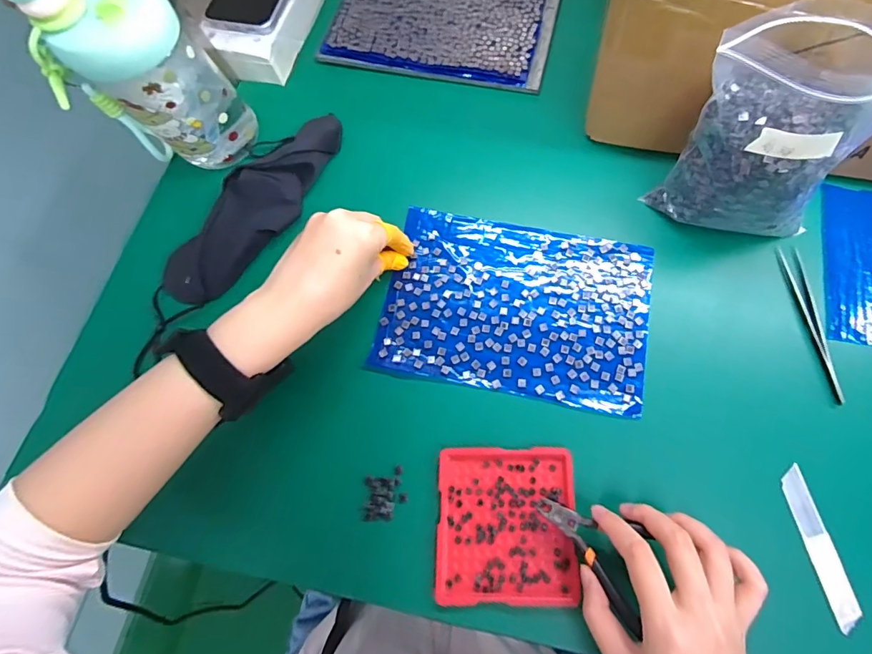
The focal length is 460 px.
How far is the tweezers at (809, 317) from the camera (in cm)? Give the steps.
Opposite edges: (785, 251), (842, 405)
Real span parallel to the image plane ≈ 13.8 cm
Span in the image = sqrt((842 - 785)^2 + (405 - 251)^2) = 164 px
Depth = focal length * real span / span in the image = 460 * 13.8 / 164 = 38.7 cm
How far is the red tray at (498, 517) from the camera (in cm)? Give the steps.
Opposite edges: (506, 448), (506, 605)
Real span parallel to the image plane ≈ 11.6 cm
Span in the image = 605 - 448 = 157 px
Depth = focal length * real span / span in the image = 460 * 11.6 / 157 = 34.0 cm
